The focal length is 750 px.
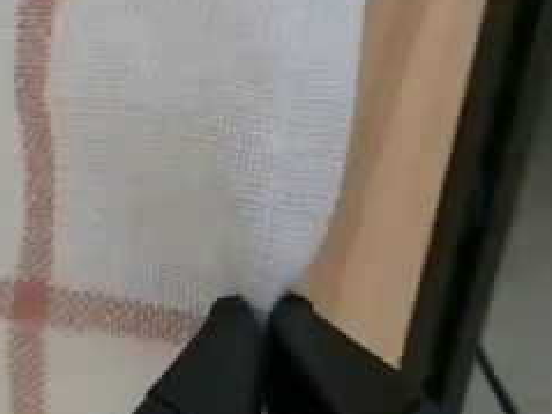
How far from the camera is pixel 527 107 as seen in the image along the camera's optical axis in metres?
0.188

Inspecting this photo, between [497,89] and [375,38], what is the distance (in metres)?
0.033

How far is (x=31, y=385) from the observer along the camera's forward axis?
0.146 metres

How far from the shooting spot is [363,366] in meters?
0.083

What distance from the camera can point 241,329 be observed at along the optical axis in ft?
0.306

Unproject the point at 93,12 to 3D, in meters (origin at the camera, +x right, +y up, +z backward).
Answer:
(-0.033, 0.035, -0.132)

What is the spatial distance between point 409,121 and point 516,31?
0.032m

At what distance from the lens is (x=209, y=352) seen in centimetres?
8.5

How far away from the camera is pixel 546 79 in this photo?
187mm

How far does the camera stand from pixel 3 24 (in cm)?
13.7

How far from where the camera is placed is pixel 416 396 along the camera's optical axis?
77mm

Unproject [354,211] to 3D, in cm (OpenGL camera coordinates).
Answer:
(1.8, -0.1, -18.2)

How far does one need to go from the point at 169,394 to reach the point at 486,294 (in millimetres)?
137

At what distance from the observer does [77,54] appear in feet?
0.439

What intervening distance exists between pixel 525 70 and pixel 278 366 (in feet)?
0.403

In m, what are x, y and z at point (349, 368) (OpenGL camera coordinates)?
(0.007, -0.017, -0.082)
